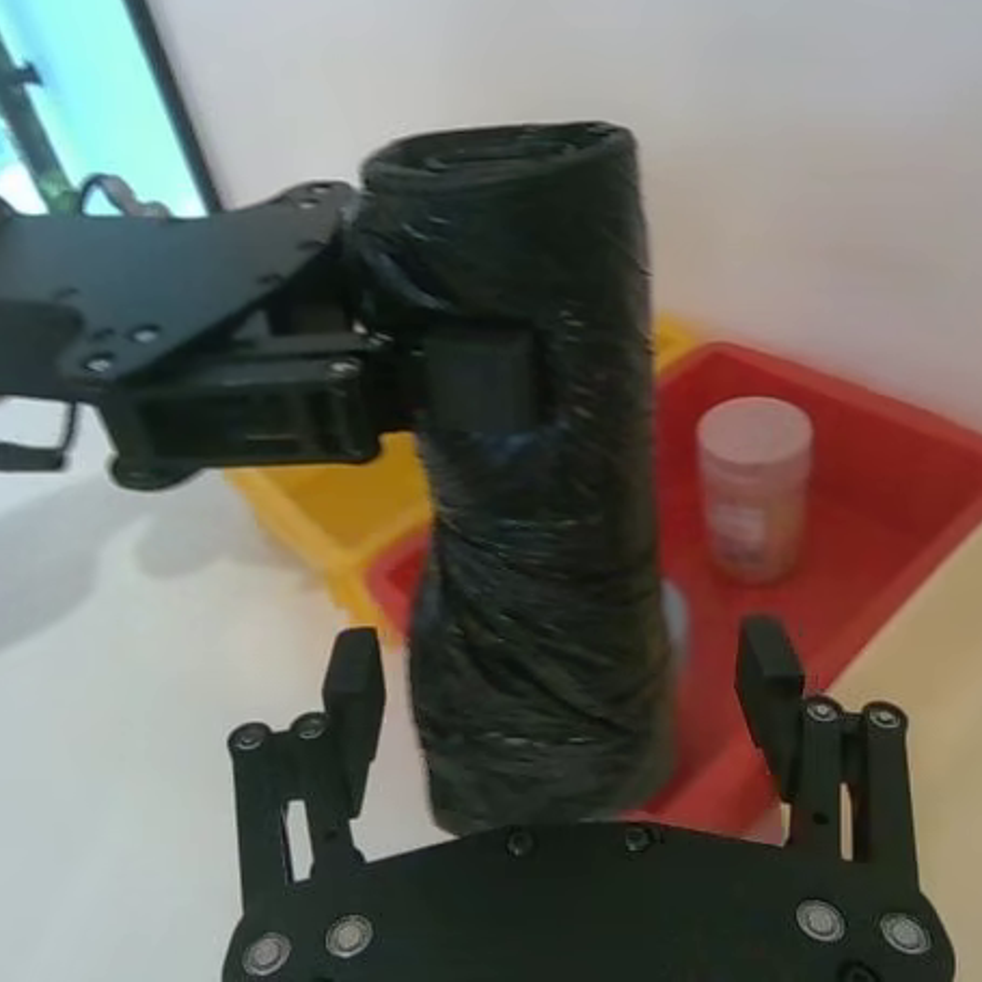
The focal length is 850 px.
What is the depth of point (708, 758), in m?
0.342
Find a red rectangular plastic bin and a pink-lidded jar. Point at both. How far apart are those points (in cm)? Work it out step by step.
Red rectangular plastic bin: pixel (903, 484), depth ≈ 40.3 cm
Pink-lidded jar: pixel (754, 441), depth ≈ 37.3 cm
Difference in the image plane ≈ 8.2 cm
Depth difference = 40.3 − 37.3 = 3.0 cm
Straight-line distance = √(difference in the image plane² + depth difference²) = √(8.2² + 3.0²) = 8.7 cm
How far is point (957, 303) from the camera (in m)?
0.381
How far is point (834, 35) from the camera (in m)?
0.357
